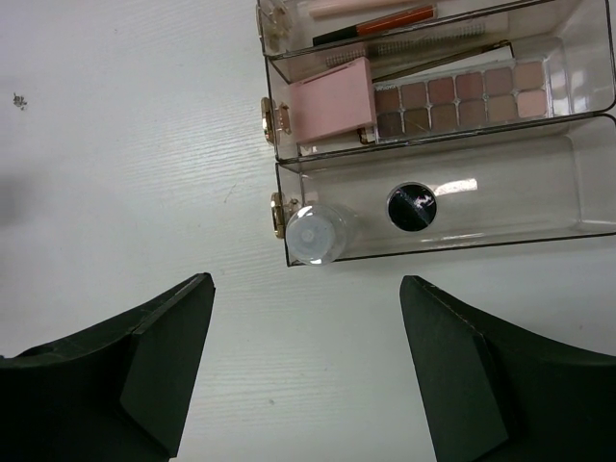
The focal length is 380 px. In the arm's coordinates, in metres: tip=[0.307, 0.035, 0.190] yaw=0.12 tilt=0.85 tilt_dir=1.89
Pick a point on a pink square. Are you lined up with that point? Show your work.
Pink square: at (332, 103)
Spot straight below the gripper: (340, 258)
Error right in the picture ~ -0.016 m
Error up in the picture ~ 0.119 m
Picture right, in the arm's axes = (cos(yaw), sin(yaw)) = (cos(0.12), sin(0.12)) = (0.993, 0.120)
Picture up, in the arm's axes = (-sin(yaw), cos(yaw)) = (-0.120, 0.993)
Move = error right * picture right + error up * picture up = -0.016 * (0.993, 0.120) + 0.119 * (-0.120, 0.993) = (-0.030, 0.116) m
Target = tip + move = (0.307, 0.035) + (-0.030, 0.116) = (0.277, 0.151) m
Distance to move = sqrt((-0.030)**2 + 0.116**2) = 0.120 m
Lined up (within 0.02 m)? 0.120 >= 0.02, so no
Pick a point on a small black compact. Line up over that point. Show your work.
Small black compact: at (411, 202)
Spot straight below the gripper: (340, 258)
Error right in the picture ~ 0.044 m
Error up in the picture ~ 0.035 m
Picture right, in the arm's axes = (cos(yaw), sin(yaw)) = (cos(0.12), sin(0.12)) = (0.993, 0.120)
Picture up, in the arm's axes = (-sin(yaw), cos(yaw)) = (-0.120, 0.993)
Move = error right * picture right + error up * picture up = 0.044 * (0.993, 0.120) + 0.035 * (-0.120, 0.993) = (0.039, 0.040) m
Target = tip + move = (0.307, 0.035) + (0.039, 0.040) = (0.346, 0.075) m
Distance to move = sqrt(0.039**2 + 0.040**2) = 0.056 m
Already lined up (within 0.02 m)? 0.056 >= 0.02, so no
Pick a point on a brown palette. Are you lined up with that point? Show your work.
Brown palette: at (475, 98)
Spot straight below the gripper: (340, 258)
Error right in the picture ~ 0.094 m
Error up in the picture ~ 0.117 m
Picture right, in the arm's axes = (cos(yaw), sin(yaw)) = (cos(0.12), sin(0.12)) = (0.993, 0.120)
Picture up, in the arm's axes = (-sin(yaw), cos(yaw)) = (-0.120, 0.993)
Move = error right * picture right + error up * picture up = 0.094 * (0.993, 0.120) + 0.117 * (-0.120, 0.993) = (0.079, 0.127) m
Target = tip + move = (0.307, 0.035) + (0.079, 0.127) = (0.386, 0.162) m
Distance to move = sqrt(0.079**2 + 0.127**2) = 0.150 m
Lined up (within 0.02 m)? 0.150 >= 0.02, so no
